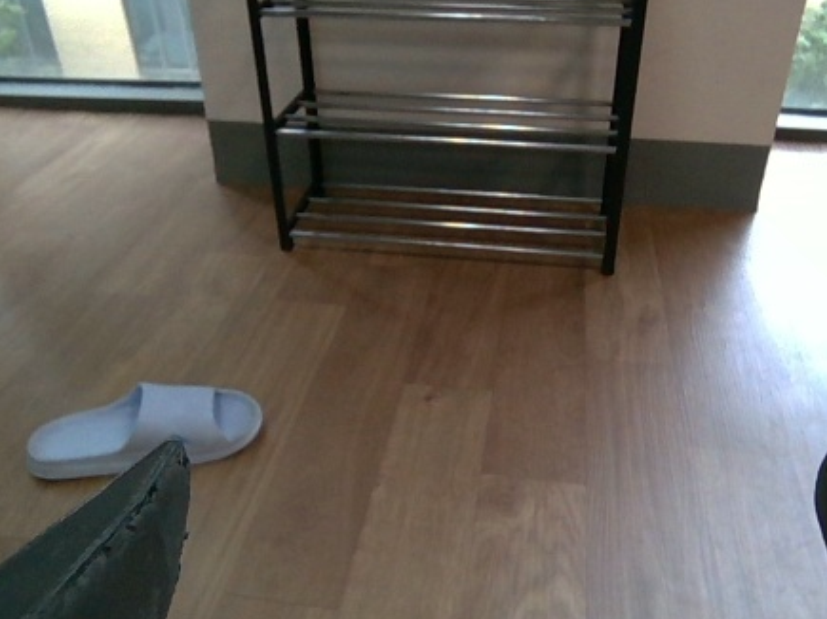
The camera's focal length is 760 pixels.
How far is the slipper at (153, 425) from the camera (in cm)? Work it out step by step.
Physical span ~ 24.1 cm
Edges: (28, 439), (261, 414)
Span in pixels = sqrt((261 - 28)**2 + (439 - 414)**2) = 234 px
Depth = focal length * physical span / span in pixels = 760 * 24.1 / 234 = 78.3 cm
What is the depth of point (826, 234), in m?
1.19
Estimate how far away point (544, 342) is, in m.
0.95
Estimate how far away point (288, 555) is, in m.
0.69
